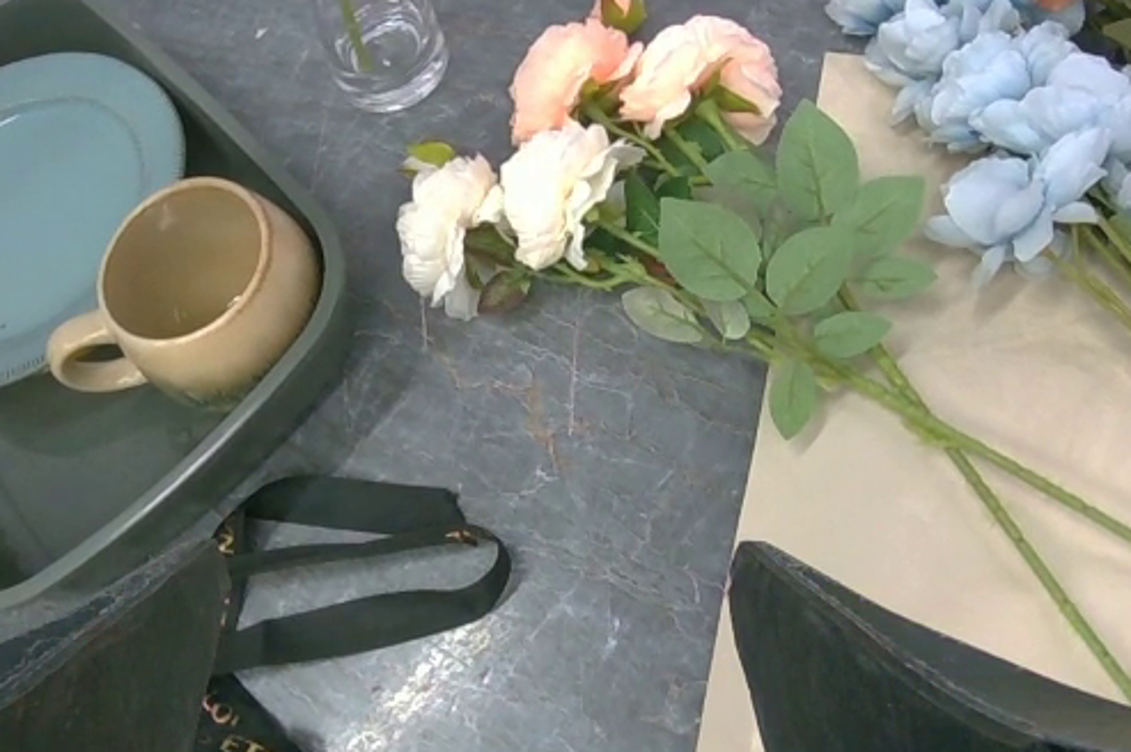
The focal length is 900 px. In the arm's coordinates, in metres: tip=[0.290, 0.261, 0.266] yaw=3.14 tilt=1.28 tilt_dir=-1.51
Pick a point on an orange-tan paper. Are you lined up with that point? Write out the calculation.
Orange-tan paper: at (1019, 363)
Going straight down, the gripper lands at: (612, 720)
Offset right in the image ≈ 0.186 m
Offset up in the image ≈ 0.140 m
Image right, in the arm's axes = (cos(yaw), sin(yaw)) = (cos(3.14), sin(3.14)) = (-1.000, 0.002)
Image up, in the arm's axes = (-sin(yaw), cos(yaw)) = (-0.002, -1.000)
Move = offset right × image right + offset up × image up = 0.186 × (-1.000, 0.002) + 0.140 × (-0.002, -1.000) = (-0.186, -0.140) m
Target = tip + move = (0.290, 0.261) + (-0.186, -0.140) = (0.104, 0.121) m
Distance to move = √((-0.186)² + (-0.140)²) = 0.233 m
Lined up (within 0.02 m)? 0.233 ≥ 0.02, so no
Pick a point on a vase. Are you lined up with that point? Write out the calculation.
Vase: at (381, 35)
Going straight down, the gripper lands at: (612, 720)
Offset right in the image ≈ -0.100 m
Offset up in the image ≈ 0.364 m
Image right, in the arm's axes = (cos(yaw), sin(yaw)) = (cos(3.14), sin(3.14)) = (-1.000, 0.002)
Image up, in the arm's axes = (-sin(yaw), cos(yaw)) = (-0.002, -1.000)
Move = offset right × image right + offset up × image up = -0.100 × (-1.000, 0.002) + 0.364 × (-0.002, -1.000) = (0.099, -0.364) m
Target = tip + move = (0.290, 0.261) + (0.099, -0.364) = (0.389, -0.103) m
Distance to move = √(0.099² + (-0.364)²) = 0.377 m
Lined up (within 0.02 m)? 0.377 ≥ 0.02, so no
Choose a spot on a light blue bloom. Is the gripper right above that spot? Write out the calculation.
Light blue bloom: at (1008, 202)
Going straight down, the gripper lands at: (612, 720)
Offset right in the image ≈ 0.177 m
Offset up in the image ≈ 0.187 m
Image right, in the arm's axes = (cos(yaw), sin(yaw)) = (cos(3.14), sin(3.14)) = (-1.000, 0.002)
Image up, in the arm's axes = (-sin(yaw), cos(yaw)) = (-0.002, -1.000)
Move = offset right × image right + offset up × image up = 0.177 × (-1.000, 0.002) + 0.187 × (-0.002, -1.000) = (-0.177, -0.187) m
Target = tip + move = (0.290, 0.261) + (-0.177, -0.187) = (0.113, 0.074) m
Distance to move = √((-0.177)² + (-0.187)²) = 0.257 m
Lined up (within 0.02 m)? 0.257 ≥ 0.02, so no
